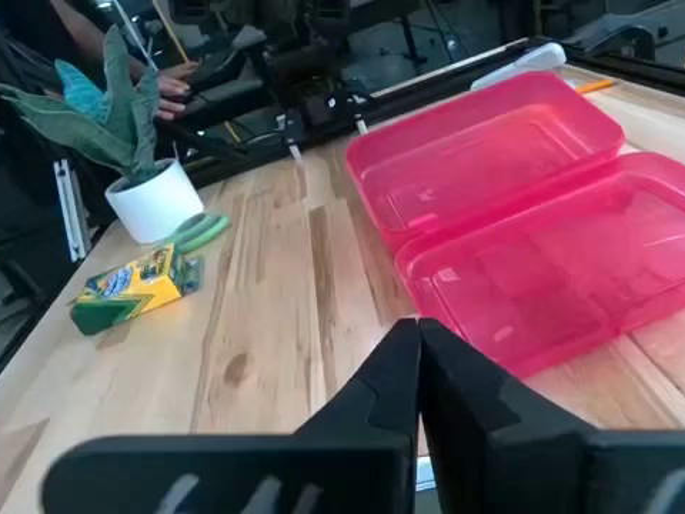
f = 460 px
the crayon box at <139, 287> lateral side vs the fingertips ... Left.
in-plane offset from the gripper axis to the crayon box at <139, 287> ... 23.3 cm to the left, then 12.1 cm down.
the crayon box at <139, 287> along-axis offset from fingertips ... 29.3 cm.
